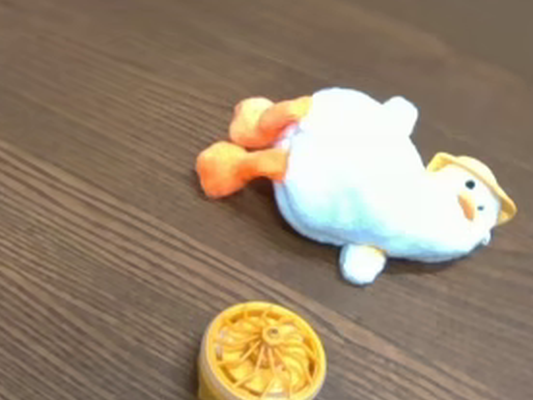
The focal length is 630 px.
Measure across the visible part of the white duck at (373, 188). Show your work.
True size ≈ 15.4 cm
Edges: (237, 105), (474, 250)
Apparent size = √((474 - 237)² + (250 - 105)²) = 278 px
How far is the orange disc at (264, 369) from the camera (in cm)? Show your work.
True size ≈ 5.1 cm
Edges: (197, 369), (325, 369)
Apparent size = 325 - 197 = 128 px
Depth = focal length · true size / apparent size = 630 · 5.1 / 128 = 25.1 cm
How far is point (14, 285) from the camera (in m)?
0.276
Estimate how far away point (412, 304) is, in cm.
32.8
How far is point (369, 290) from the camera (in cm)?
32.8
